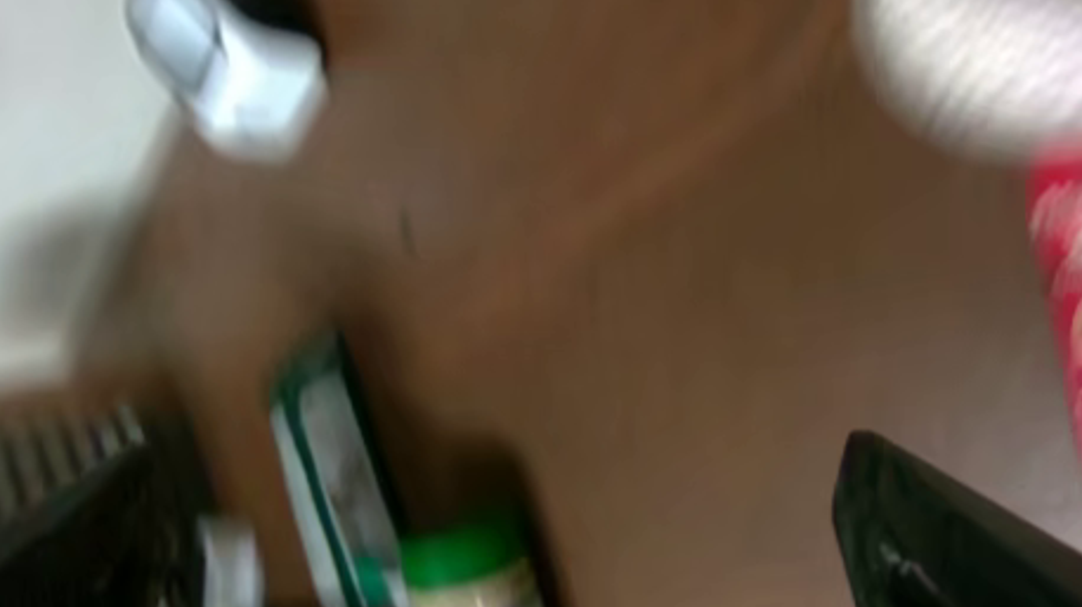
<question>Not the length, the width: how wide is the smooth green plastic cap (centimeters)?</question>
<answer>2.7 centimeters</answer>
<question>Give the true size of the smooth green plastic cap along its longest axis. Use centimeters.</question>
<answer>6.6 centimeters</answer>
